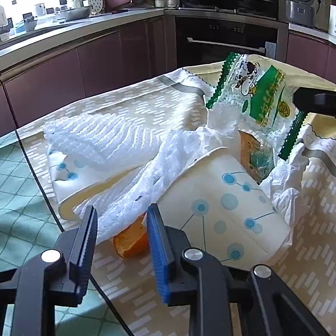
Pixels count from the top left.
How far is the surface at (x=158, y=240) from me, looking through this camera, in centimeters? 9.2 centimeters.
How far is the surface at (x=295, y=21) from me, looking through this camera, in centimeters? 124.4 centimeters.
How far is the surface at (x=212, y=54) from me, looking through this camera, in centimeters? 151.4 centimeters.
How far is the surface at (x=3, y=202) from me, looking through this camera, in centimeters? 18.7 centimeters.
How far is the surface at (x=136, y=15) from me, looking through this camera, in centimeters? 107.1 centimeters.
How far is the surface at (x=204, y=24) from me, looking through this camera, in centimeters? 140.0 centimeters.
